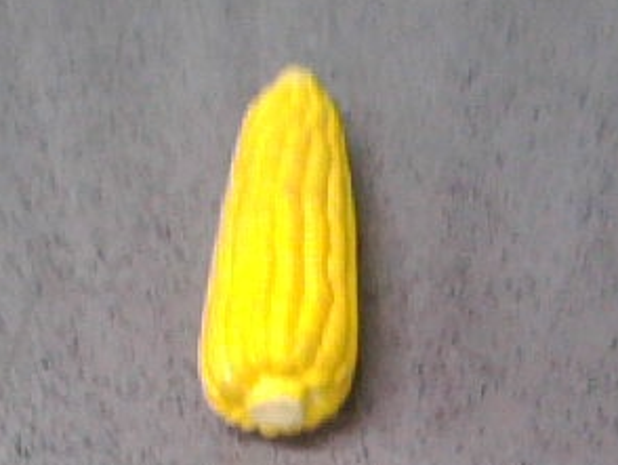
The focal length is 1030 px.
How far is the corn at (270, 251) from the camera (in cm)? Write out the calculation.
Physical size ≈ 4.7 cm
Edges: (215, 251), (356, 251)
Apparent size = 356 − 215 = 141 px
Depth = focal length × physical size ÷ apparent size = 1030 × 4.7 ÷ 141 = 34.3 cm
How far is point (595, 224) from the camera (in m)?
0.407
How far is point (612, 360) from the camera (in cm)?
36.0
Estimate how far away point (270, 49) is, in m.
0.489
